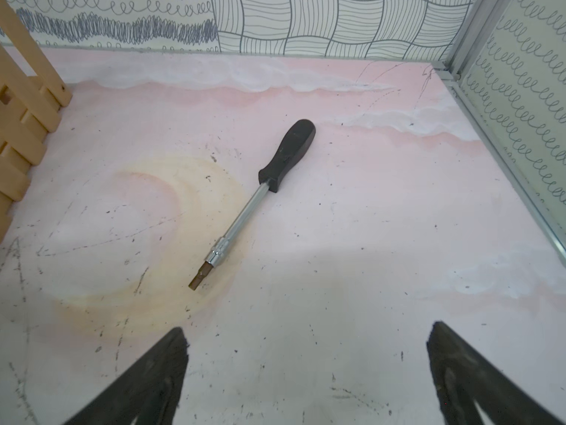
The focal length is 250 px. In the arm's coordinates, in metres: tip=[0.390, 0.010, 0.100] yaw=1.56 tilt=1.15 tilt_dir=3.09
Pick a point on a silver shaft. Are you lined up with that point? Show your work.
Silver shaft: pixel (256, 199)
Spot straight below the gripper: (294, 369)
Offset right in the image ≈ -0.036 m
Offset up in the image ≈ 0.111 m
Image right, in the arm's axes = (cos(yaw), sin(yaw)) = (cos(1.56), sin(1.56)) = (0.011, 1.000)
Image up, in the arm's axes = (-sin(yaw), cos(yaw)) = (-1.000, 0.011)
Move = offset right · image right + offset up · image up = -0.036 · (0.011, 1.000) + 0.111 · (-1.000, 0.011) = (-0.111, -0.035) m
Goal = tip + move = (0.390, 0.010) + (-0.111, -0.035) = (0.279, -0.025) m
Distance to move = √((-0.111)² + (-0.035)²) = 0.116 m
Lined up (within 0.02 m)? 0.116 ≥ 0.02, so no
